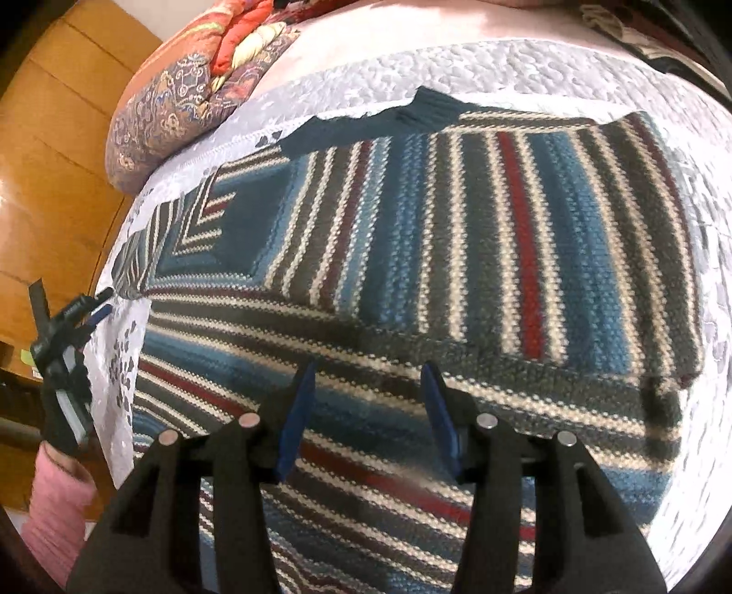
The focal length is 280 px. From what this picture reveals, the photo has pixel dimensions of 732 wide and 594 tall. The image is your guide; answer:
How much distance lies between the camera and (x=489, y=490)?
0.162ft

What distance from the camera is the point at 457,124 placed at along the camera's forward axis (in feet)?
0.597

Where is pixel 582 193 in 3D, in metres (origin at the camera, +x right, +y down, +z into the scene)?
(0.126, -0.062, 0.120)

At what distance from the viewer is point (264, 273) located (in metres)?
0.207

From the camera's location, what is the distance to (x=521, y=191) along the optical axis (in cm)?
14.0

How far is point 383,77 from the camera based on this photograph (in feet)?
0.874

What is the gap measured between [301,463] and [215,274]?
19.2 centimetres

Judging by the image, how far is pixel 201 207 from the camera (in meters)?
0.301

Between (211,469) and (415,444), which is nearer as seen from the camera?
(211,469)

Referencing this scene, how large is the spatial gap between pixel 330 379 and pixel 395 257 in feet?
0.278

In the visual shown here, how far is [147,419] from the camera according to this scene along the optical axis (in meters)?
0.243

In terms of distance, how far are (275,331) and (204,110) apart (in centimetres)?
46.2

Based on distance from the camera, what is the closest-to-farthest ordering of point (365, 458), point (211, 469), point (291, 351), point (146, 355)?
point (211, 469) < point (365, 458) < point (291, 351) < point (146, 355)

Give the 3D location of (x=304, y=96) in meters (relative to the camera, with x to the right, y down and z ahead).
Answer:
(-0.091, -0.293, 0.319)

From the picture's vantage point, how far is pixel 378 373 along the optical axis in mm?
156

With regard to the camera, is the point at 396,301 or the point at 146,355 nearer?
the point at 396,301

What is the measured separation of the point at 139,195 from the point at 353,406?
0.889m

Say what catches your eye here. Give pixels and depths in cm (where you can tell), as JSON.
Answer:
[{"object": "pink sleeve", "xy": [55, 507]}, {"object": "striped sweater", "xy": [457, 256], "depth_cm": 14.9}, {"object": "pale quilted bedspread", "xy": [540, 68]}, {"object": "patterned pillow", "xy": [183, 96], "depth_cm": 32.4}]
